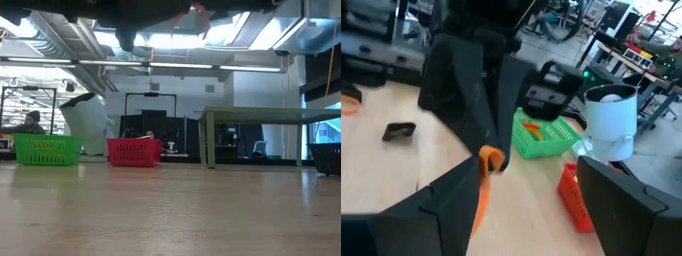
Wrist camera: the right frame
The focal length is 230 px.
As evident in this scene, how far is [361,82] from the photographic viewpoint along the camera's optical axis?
155mm

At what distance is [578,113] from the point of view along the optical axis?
752 millimetres

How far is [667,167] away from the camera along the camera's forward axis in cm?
286.9

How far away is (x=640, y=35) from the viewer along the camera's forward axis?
3.314 metres

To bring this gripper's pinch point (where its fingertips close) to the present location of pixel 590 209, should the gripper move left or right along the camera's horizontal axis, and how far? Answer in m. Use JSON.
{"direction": "right", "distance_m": 0.022}

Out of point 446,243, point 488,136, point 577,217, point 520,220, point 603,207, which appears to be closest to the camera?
point 446,243

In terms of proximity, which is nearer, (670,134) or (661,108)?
(661,108)

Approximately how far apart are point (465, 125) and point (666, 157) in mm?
3703

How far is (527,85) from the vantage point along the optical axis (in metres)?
0.170

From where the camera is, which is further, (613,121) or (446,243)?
(613,121)

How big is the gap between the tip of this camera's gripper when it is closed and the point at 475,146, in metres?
0.042

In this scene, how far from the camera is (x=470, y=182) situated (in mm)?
82

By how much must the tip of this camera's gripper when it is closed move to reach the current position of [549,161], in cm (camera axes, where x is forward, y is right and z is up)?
(38.9, 7.2, -5.3)

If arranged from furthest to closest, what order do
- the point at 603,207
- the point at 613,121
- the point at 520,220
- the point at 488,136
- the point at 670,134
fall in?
the point at 670,134 > the point at 613,121 > the point at 520,220 > the point at 488,136 > the point at 603,207

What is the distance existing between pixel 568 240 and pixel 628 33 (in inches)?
142.76

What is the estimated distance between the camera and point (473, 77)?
0.144 metres

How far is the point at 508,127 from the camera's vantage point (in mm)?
135

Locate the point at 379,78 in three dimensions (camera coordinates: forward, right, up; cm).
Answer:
(16.0, -9.2, 3.5)

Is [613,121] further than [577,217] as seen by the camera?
Yes

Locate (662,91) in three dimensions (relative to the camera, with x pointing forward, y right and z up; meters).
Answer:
(3.044, 2.003, 0.485)

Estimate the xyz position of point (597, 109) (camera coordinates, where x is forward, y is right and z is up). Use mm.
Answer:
(485, 180, 38)

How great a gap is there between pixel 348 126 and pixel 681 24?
4154mm

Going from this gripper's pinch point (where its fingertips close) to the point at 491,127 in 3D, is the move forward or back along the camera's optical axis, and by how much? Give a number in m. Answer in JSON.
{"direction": "forward", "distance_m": 0.024}

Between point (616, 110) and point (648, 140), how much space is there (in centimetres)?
335.8

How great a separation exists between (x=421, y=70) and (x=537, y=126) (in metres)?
0.399

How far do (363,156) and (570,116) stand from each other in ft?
1.917

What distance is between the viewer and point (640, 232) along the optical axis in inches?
2.56
